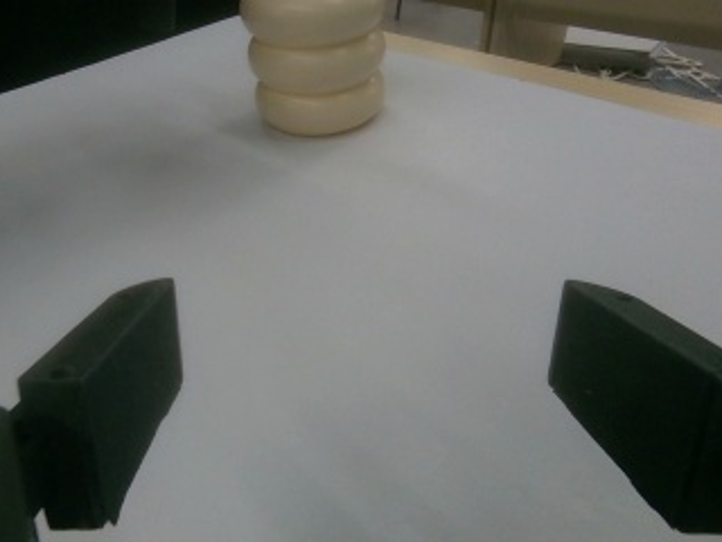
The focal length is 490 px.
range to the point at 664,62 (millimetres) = 1858
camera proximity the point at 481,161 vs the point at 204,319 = point at 204,319
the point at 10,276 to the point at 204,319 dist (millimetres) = 125
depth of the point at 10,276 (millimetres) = 259
